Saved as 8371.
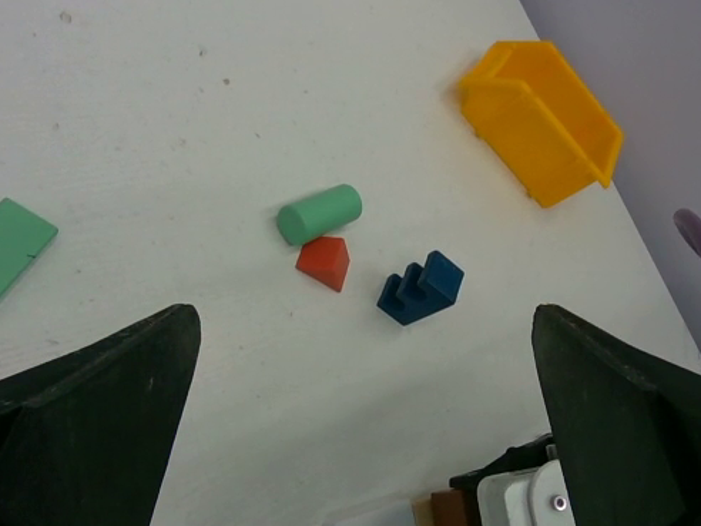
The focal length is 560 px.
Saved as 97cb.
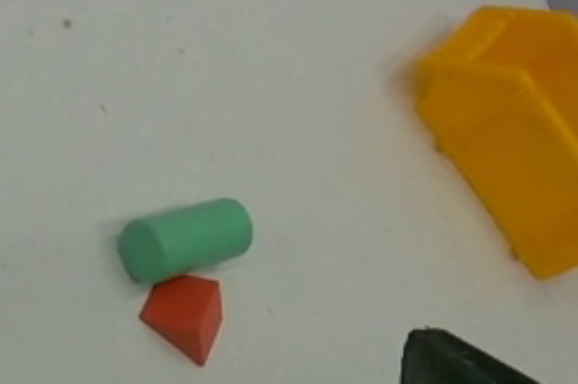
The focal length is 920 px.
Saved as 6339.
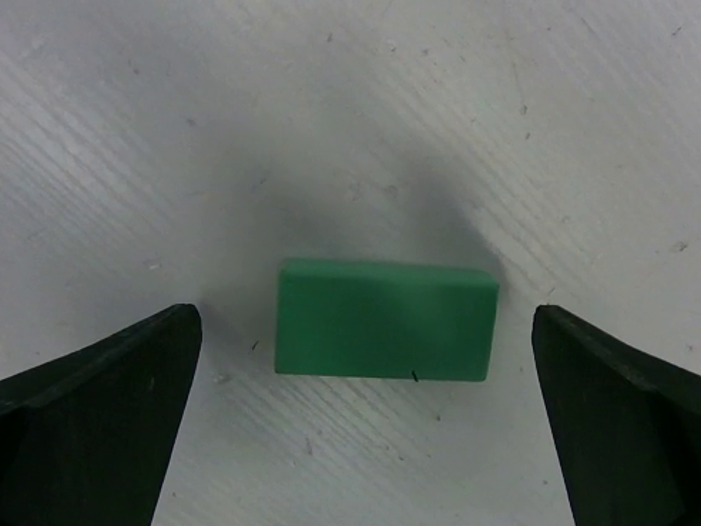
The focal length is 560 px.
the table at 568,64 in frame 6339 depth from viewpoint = 15.1 centimeters
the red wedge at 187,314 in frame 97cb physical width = 3.4 centimeters
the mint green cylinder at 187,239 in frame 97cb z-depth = 40.8 centimeters
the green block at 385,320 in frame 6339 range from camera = 14.8 centimeters
